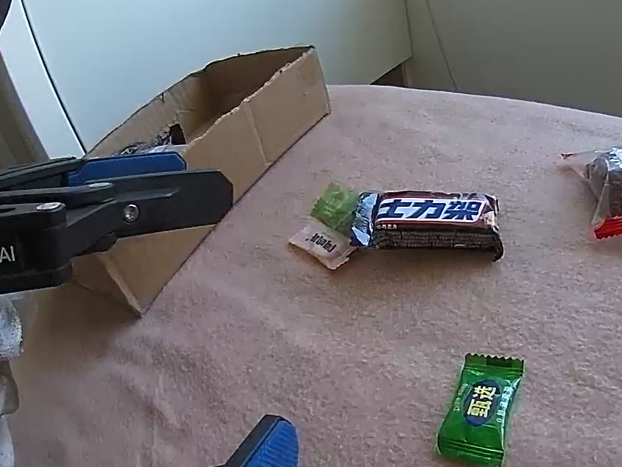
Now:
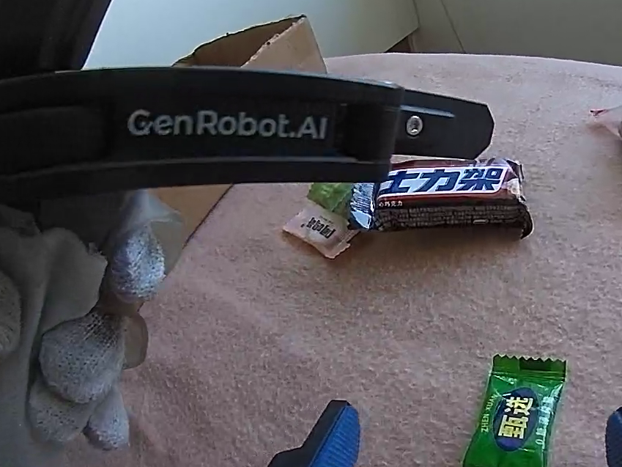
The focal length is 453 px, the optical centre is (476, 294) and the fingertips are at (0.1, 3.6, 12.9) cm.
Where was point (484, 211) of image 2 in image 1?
[464, 237]
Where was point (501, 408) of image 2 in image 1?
[470, 394]
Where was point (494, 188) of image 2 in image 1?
[474, 218]
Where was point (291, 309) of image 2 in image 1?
[295, 310]
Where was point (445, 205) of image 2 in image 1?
[432, 230]
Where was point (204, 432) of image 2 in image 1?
[216, 408]
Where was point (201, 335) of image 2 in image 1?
[214, 327]
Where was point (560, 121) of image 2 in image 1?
[534, 162]
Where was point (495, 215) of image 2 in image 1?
[473, 241]
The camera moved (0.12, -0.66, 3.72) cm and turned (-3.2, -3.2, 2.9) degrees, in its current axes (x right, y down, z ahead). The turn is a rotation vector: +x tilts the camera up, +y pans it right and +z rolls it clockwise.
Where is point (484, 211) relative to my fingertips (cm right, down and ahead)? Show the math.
Match in image 1: (464, 237)
Lens distortion: small
Corrected for the turn = (464, 237) rotated by (3.2, 3.2, -2.9) degrees = (486, 211)
Shift in x = 486 - 484 = 2 px, too small to triangulate
Estimated depth ≈ 18.1 cm
Right of the camera = (x - centre x) · depth / focal length = (484 - 476) · 18.1 / 453 = 0.3 cm
Down from the camera = (y - centre y) · depth / focal length = (211 - 294) · 18.1 / 453 = -3.3 cm
From the fingertips = (right, down, depth) - fingertips = (0.3, -3.3, 18.1) - (0.1, 3.6, 12.9) = (0.2, -6.9, 5.2) cm
Between the fingers? no
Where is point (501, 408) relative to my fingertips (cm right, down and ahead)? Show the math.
Match in image 1: (470, 394)
Lens distortion: small
Corrected for the turn = (470, 394) rotated by (3.2, 3.2, -2.9) degrees = (500, 367)
Shift in y = 367 - 408 = -41 px
Pixels from centre = 367 - 294 = 73 px
Depth = (focal length · move down - pixels from centre · move ahead) / shift = (453 · (-0.66) - 73 · 3.72) / (-41) = (-298.98 - 271.56) / (-41) = -570.54 / (-41) = 13.9 cm
Right of the camera = (x - centre x) · depth / focal length = (501 - 476) · 13.9 / 453 = 0.8 cm
Down from the camera = (y - centre y) · depth / focal length = (408 - 294) · 13.9 / 453 = 3.5 cm
From the fingertips = (right, down, depth) - fingertips = (0.8, 3.5, 13.9) - (0.1, 3.6, 12.9) = (0.7, -0.1, 1.0) cm
Between the fingers? maybe
